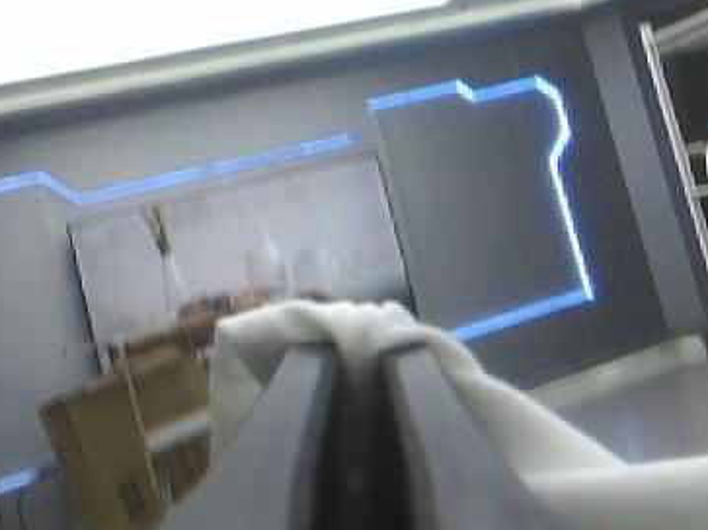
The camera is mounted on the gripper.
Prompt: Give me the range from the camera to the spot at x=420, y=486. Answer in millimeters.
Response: The spot at x=420, y=486 has a depth from the camera of 86 millimeters.

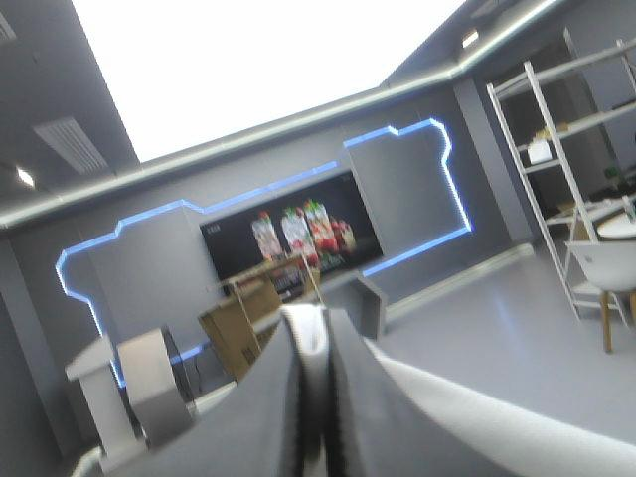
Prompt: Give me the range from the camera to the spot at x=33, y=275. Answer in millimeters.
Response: The spot at x=33, y=275 has a depth from the camera of 5351 millimeters.

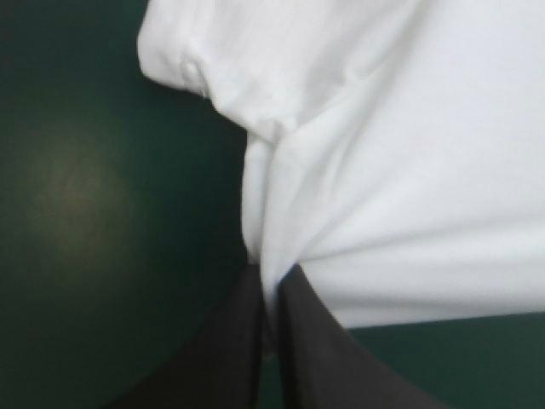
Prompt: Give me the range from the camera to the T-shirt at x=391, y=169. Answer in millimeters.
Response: The T-shirt at x=391, y=169 has a depth from the camera of 136 millimeters.

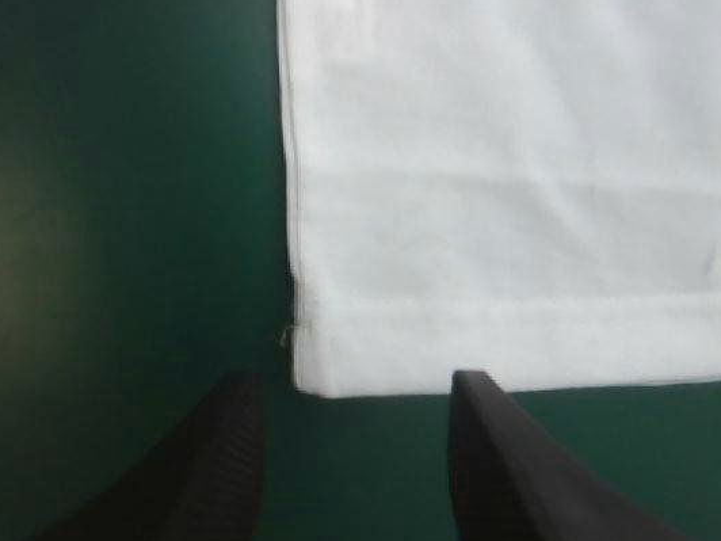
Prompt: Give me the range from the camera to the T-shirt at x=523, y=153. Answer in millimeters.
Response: The T-shirt at x=523, y=153 has a depth from the camera of 180 millimeters.

